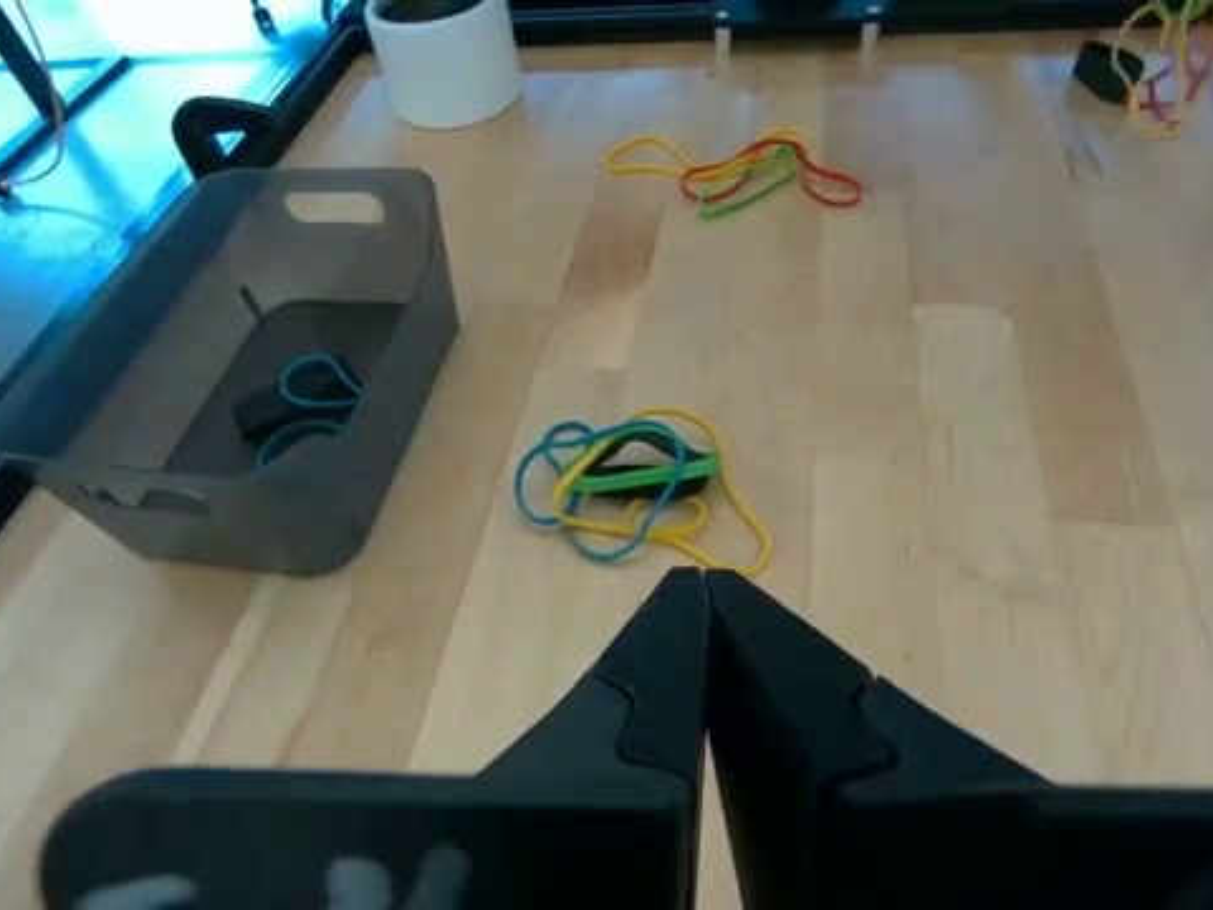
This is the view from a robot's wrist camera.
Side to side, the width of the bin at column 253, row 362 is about 16.7 cm.
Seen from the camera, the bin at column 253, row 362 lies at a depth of 44.6 cm.
